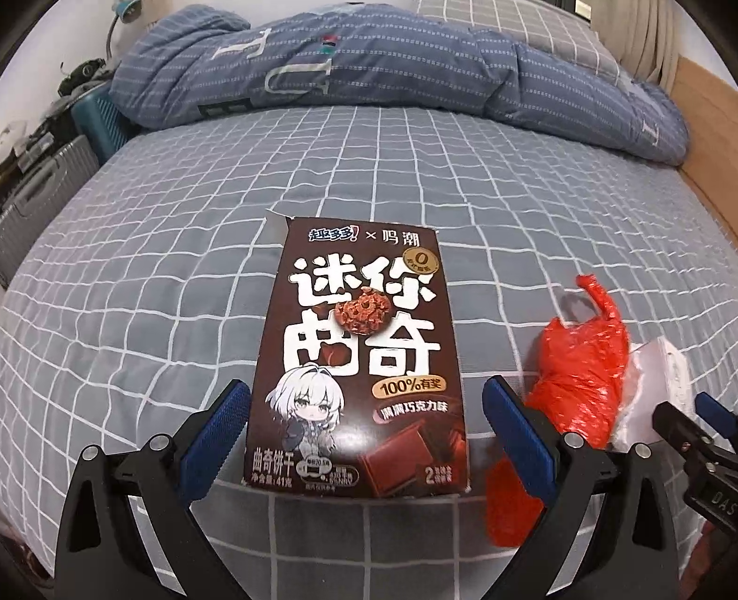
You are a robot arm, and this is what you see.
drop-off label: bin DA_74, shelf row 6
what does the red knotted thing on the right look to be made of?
thin plastic film
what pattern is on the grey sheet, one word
Checked
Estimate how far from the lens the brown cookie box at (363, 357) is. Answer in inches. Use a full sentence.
Relative to the camera, the brown cookie box at (363, 357) sits at a depth of 4.8 inches.
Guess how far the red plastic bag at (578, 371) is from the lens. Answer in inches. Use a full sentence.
From the look of it, the red plastic bag at (578, 371) is 4.3 inches from the camera.
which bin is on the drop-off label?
The label says bin DA_74.
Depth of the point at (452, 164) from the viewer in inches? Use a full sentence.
Seen from the camera, the point at (452, 164) lies at a depth of 13.7 inches.
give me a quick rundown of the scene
A dark brown box of mini cookies with a cartoon character on it lies on a grey bed, between the gripper's two blue-padded fingers. To its right are a knotted red plastic bag and a whitish package. A bundled blue duvet lies across the far end of the bed, with suitcases off to the left.
